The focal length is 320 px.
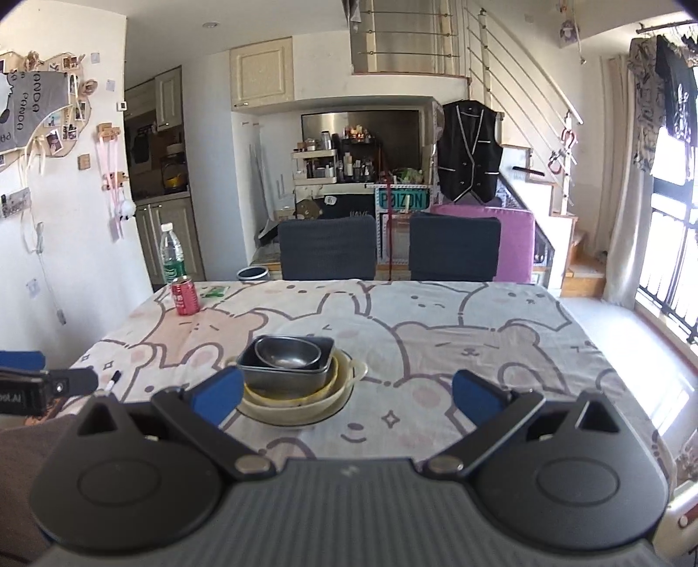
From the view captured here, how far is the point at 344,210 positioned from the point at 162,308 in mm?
1738

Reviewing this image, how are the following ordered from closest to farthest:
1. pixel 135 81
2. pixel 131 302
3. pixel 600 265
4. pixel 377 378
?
pixel 377 378
pixel 131 302
pixel 135 81
pixel 600 265

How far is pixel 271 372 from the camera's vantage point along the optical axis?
1.417 feet

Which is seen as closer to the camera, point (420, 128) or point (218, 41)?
point (218, 41)

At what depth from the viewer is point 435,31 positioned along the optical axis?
1.826 meters

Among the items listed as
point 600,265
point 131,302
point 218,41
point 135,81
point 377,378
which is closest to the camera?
point 377,378

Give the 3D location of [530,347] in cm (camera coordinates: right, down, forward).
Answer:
(37.4, 10.5, 58.9)

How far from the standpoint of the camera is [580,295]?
7.614 ft

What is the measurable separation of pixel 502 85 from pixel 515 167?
0.616 meters

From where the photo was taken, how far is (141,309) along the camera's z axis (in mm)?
814

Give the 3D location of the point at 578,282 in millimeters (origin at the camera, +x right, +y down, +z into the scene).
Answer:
(1968, -119, 2280)

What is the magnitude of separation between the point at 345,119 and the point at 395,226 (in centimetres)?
101.2

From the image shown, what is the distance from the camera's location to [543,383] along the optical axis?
1.610 ft

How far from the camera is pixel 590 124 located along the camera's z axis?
2.072 metres

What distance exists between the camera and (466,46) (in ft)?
5.362

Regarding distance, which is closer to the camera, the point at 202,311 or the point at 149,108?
the point at 202,311

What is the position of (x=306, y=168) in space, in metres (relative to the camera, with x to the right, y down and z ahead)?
(-0.327, -0.968, 2.307)

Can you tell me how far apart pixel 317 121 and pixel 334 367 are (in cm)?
248.3

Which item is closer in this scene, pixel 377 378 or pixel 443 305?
pixel 377 378

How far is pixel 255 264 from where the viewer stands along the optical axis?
8.525 ft

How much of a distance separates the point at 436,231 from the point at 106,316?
4.735ft

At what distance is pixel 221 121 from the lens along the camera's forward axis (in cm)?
201.7

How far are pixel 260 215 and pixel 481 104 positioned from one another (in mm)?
1992
